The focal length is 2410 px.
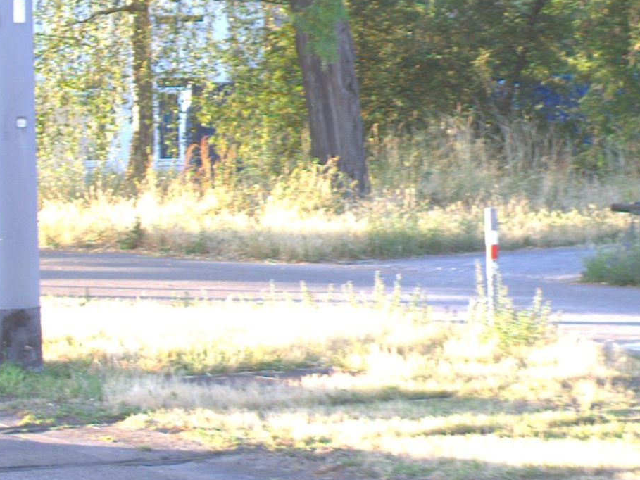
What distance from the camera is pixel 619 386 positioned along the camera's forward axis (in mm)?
14141

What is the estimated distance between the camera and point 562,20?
3694 cm

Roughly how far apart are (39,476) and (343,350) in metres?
5.23

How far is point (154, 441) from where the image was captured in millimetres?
11816

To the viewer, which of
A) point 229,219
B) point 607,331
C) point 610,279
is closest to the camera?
point 607,331

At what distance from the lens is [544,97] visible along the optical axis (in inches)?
1507

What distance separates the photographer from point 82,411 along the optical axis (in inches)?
510

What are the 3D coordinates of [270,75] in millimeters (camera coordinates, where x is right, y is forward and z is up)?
(-786, 37799, 2561)

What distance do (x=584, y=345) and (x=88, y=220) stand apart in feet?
44.4

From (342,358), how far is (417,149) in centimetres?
1997

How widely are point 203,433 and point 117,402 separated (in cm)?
146

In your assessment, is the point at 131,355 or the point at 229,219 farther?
the point at 229,219

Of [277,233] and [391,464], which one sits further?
[277,233]

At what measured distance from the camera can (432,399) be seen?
13.7 metres

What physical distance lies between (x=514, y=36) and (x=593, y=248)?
40.4 ft

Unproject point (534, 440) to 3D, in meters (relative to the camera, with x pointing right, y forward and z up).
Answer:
(1.04, 11.75, -0.97)

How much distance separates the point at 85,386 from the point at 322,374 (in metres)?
1.81

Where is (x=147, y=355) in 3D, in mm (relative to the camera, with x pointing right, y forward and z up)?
(-1096, 15341, -724)

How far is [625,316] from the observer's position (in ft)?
60.6

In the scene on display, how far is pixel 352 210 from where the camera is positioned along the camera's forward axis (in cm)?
2714

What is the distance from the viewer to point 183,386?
13.7 meters

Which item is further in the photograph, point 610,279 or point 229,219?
point 229,219

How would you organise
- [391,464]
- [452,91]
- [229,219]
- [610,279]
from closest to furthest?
1. [391,464]
2. [610,279]
3. [229,219]
4. [452,91]
